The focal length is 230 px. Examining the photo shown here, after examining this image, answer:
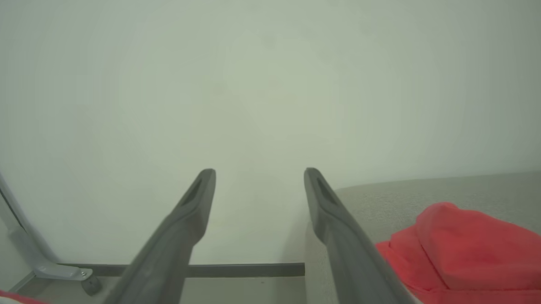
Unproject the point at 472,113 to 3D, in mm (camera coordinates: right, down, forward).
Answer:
(392, -75, 431)

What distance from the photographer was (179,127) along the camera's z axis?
0.505 meters

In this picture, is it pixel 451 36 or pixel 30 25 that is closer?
pixel 451 36

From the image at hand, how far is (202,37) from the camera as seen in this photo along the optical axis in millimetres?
438

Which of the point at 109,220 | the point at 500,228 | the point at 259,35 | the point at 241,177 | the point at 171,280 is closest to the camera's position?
the point at 171,280

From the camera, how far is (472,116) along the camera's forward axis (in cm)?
43.3

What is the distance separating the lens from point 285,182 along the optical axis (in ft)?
1.732

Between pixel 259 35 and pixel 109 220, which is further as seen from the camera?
pixel 109 220

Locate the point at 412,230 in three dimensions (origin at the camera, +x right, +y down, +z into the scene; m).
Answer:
(0.154, 0.085, 0.235)

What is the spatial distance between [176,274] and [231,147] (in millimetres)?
451

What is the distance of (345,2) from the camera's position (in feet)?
1.298

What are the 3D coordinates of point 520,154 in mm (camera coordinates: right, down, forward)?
(519, 3, 445)

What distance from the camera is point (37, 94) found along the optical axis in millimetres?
506

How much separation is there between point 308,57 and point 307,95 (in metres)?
0.069

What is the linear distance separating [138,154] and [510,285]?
0.630 m

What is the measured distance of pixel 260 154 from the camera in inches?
20.05

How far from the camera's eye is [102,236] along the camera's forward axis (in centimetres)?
64.3

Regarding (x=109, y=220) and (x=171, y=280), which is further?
(x=109, y=220)

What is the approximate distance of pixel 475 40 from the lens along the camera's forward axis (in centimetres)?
39.1

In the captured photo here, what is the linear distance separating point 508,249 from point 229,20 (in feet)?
1.571

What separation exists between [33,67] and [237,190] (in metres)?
0.533

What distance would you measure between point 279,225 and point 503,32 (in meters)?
0.586

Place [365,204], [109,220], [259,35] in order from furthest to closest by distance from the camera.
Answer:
[109,220] → [259,35] → [365,204]
